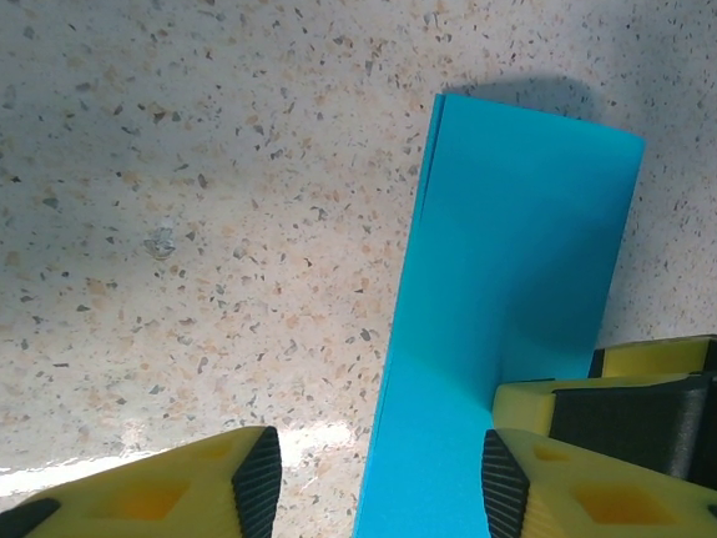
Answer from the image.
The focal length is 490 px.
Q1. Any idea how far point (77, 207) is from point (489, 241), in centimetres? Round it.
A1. 13cm

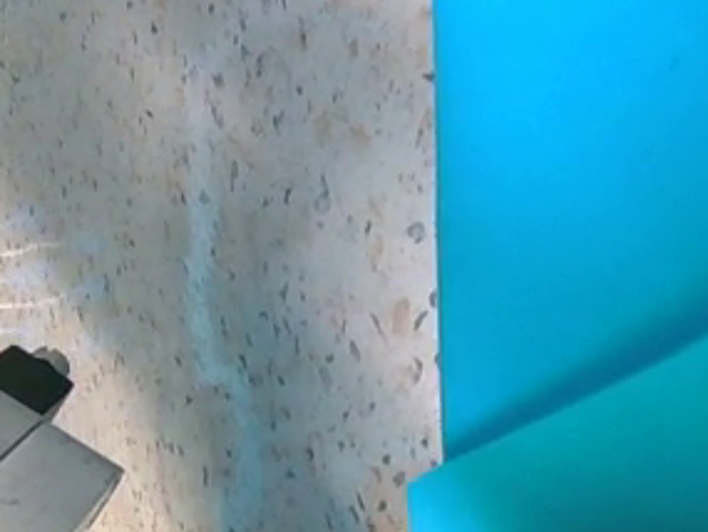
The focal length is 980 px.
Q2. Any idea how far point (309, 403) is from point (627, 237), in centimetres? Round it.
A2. 7cm

